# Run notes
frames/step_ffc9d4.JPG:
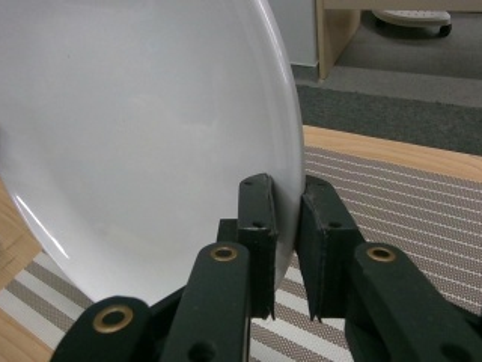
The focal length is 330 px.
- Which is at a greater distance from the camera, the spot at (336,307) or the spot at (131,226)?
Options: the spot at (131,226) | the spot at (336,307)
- the spot at (131,226)
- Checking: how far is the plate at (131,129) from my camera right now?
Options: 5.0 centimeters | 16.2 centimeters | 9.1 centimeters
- 16.2 centimeters
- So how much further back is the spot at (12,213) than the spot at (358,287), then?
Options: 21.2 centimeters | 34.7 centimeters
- 34.7 centimeters
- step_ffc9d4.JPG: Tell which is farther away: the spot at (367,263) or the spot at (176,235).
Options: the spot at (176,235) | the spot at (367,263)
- the spot at (176,235)
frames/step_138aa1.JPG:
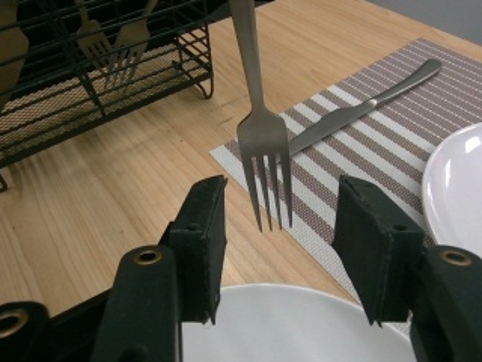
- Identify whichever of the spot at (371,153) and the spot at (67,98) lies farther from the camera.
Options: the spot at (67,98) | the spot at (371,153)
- the spot at (67,98)
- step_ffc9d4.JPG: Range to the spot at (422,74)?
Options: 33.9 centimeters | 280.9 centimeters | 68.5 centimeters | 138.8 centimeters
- 138.8 centimeters
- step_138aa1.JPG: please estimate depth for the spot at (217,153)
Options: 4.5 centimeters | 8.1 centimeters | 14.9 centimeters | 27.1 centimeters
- 27.1 centimeters
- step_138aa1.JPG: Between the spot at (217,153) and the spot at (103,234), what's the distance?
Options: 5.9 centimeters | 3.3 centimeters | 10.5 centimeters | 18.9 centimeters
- 10.5 centimeters
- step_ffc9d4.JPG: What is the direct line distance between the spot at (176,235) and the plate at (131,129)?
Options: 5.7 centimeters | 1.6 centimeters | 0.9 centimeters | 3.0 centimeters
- 5.7 centimeters
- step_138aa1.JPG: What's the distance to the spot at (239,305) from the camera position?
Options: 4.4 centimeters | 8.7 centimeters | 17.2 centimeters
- 17.2 centimeters
